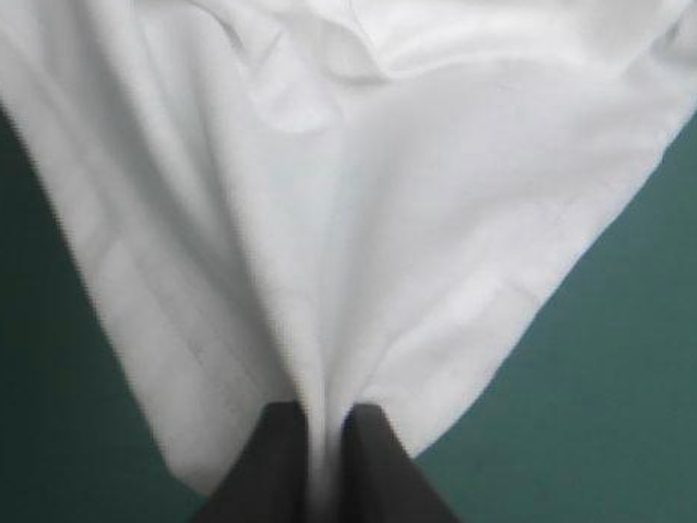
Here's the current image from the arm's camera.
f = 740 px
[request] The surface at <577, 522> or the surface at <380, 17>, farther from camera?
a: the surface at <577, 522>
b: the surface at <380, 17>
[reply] a
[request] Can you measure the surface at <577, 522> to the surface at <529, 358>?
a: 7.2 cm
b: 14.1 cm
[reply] a
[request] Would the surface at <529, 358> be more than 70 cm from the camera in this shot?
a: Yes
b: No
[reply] b
